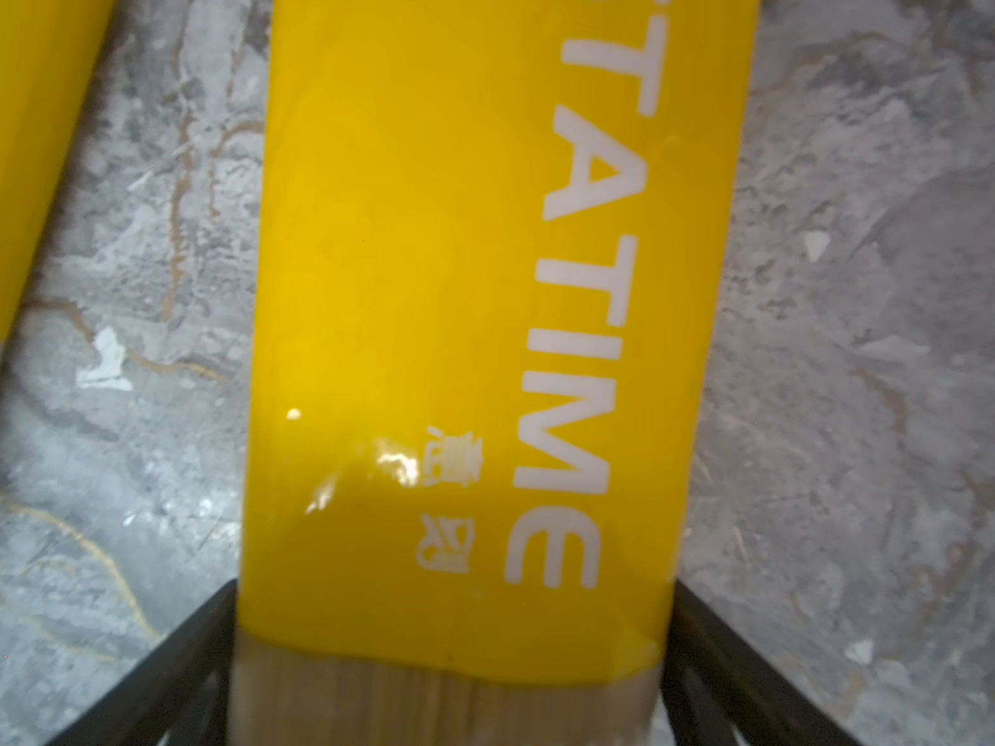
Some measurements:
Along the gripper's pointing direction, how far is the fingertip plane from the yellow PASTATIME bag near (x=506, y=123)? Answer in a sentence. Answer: Along where the gripper points, the separation between its tips and the yellow PASTATIME bag near (x=506, y=123) is 1.4 cm.
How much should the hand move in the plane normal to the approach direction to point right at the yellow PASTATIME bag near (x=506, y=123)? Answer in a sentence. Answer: The gripper should go 0.8 cm to the right and 8.8 cm up.
